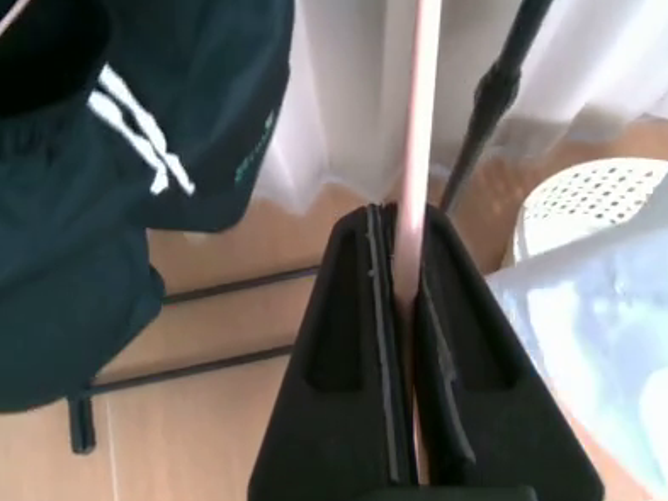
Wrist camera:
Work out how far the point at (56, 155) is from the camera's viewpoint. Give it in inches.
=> 13.3 in
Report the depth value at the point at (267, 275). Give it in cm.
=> 129.1 cm
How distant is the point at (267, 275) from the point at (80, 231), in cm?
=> 90.4 cm
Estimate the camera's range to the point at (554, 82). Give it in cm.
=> 105.3 cm
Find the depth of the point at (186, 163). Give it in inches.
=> 19.9 in
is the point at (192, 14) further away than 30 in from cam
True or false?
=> false
